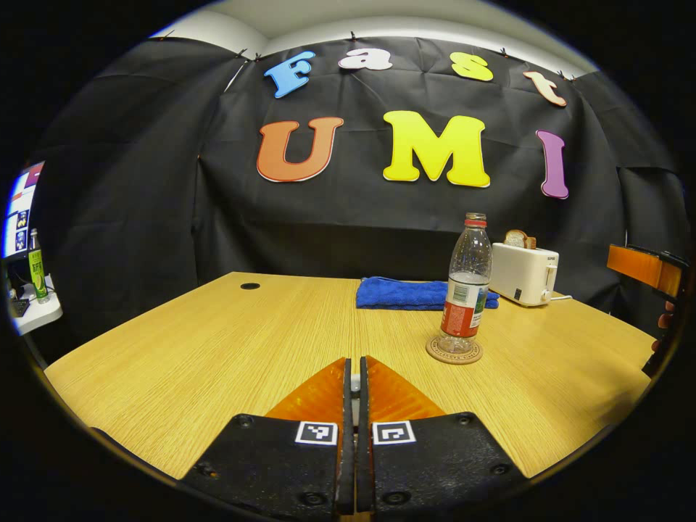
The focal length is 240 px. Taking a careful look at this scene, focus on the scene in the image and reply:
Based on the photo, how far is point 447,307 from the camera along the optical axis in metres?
0.293

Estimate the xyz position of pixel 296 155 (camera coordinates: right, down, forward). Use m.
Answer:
(-0.170, -0.390, 0.663)

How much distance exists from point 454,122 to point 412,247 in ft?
1.646

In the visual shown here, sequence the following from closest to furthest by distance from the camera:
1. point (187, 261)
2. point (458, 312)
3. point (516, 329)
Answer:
point (458, 312), point (516, 329), point (187, 261)

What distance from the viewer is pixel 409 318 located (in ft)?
1.373

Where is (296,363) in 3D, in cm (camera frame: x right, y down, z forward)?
(-6.6, 14.6, 25.8)

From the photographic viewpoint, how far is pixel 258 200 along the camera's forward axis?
0.681 m

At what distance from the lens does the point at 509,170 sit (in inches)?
21.24

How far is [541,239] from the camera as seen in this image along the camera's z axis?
21.89 inches

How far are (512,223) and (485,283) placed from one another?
483 mm

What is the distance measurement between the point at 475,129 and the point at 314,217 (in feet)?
2.061

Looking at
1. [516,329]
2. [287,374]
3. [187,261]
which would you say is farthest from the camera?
[187,261]

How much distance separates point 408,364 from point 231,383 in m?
0.220

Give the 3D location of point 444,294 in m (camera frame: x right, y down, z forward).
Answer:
(0.221, 0.088, 0.487)

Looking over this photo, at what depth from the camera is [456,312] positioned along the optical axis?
0.281 meters

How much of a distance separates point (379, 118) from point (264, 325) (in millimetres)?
737

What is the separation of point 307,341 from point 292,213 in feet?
1.558

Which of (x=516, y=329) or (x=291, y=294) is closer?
(x=516, y=329)

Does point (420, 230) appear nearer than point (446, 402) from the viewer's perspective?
No

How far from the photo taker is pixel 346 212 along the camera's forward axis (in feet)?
2.143

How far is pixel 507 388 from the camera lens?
18.3 centimetres

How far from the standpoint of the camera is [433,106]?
0.563 metres

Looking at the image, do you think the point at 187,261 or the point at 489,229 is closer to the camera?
the point at 489,229
